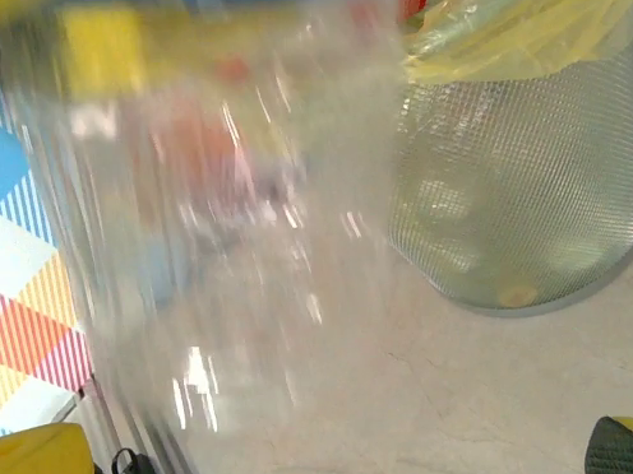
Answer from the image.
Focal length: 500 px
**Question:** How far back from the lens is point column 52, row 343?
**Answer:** 27.7 inches

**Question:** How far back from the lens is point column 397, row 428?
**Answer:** 16.5 inches

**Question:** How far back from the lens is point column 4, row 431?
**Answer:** 28.0 inches

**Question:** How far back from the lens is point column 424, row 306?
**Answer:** 18.7 inches

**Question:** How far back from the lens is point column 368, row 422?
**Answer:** 17.3 inches

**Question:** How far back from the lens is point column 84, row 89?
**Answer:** 4.9 inches

